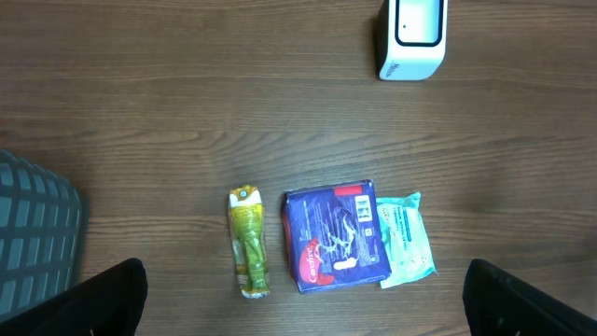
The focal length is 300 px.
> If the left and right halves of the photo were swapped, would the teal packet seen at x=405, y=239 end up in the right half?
no
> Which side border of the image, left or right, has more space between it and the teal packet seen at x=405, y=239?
left
